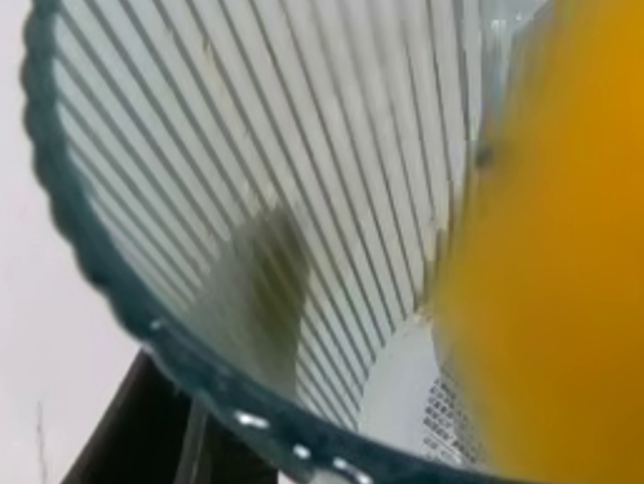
(1) Is it more than 0.2m from the camera to the spot at <23, 287>? (yes/no)
Solution: yes
(2) Is it more than 0.69m from the camera to the spot at <13, 231>? (yes/no)
Solution: no
(3) Is it more than 0.84m from the camera to the spot at <8, 224>? (yes/no)
Solution: no
(4) Is it more than 0.2m from the camera to the spot at <1, 475>? (yes/no)
Solution: yes
(5) Is it more than 0.6m from the camera to the spot at <51, 435>? (yes/no)
Solution: no
(6) Is it more than 0.2m from the camera to the spot at <3, 262>? (yes/no)
Solution: yes
(7) depth from camera for the spot at <16, 282>
I need it in meters.
Solution: 0.36m
